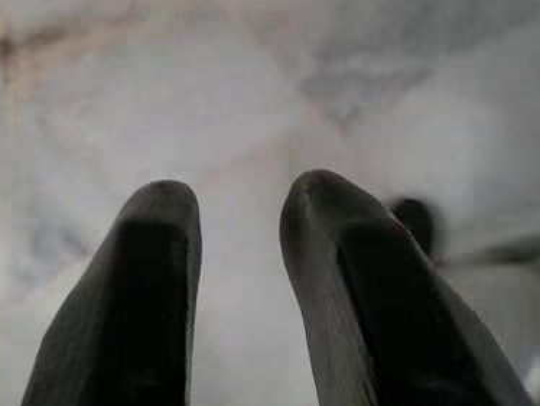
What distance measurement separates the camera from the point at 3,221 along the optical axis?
698 millimetres

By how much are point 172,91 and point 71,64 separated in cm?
12.9

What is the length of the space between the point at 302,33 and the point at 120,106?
9.03 inches

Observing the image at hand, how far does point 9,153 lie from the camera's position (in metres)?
0.689

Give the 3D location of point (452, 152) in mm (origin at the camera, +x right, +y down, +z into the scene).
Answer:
(203, -58, 683)

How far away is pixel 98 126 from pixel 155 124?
0.227 ft

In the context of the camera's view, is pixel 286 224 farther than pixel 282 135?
No

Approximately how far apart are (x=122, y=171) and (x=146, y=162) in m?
0.032

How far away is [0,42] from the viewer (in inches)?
26.73

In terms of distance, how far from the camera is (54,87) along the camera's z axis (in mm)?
679

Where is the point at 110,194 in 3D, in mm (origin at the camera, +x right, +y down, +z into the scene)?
(-192, -10, 691)

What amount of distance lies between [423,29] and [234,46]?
214 millimetres

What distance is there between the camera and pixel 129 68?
67.5 cm

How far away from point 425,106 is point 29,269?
508 mm

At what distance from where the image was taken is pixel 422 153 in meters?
0.684

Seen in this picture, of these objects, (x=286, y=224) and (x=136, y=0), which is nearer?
(x=286, y=224)

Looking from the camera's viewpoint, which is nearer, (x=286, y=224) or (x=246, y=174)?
(x=286, y=224)

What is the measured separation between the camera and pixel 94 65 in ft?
2.215

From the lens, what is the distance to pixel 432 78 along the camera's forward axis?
67.5 cm

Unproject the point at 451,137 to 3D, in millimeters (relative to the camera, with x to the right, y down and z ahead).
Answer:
(201, -74, 682)

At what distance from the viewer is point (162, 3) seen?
66.7 centimetres
